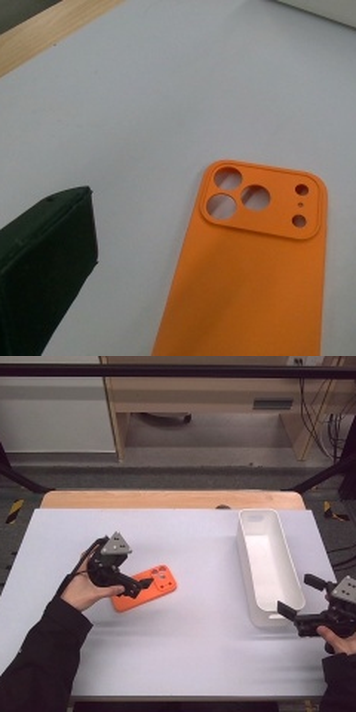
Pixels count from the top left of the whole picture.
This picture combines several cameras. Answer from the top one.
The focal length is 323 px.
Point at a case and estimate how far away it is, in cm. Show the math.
Pixel: (257, 275)
Edges: (180, 257), (324, 265)
Apparent span = sqrt((324 - 180)^2 + (265 - 257)^2) = 144 px
True span ≈ 7.4 cm
Depth = focal length * true span / apparent span = 323 * 7.4 / 144 = 16.6 cm
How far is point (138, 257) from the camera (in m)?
0.18
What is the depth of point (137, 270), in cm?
17.9
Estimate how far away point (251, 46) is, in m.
0.28
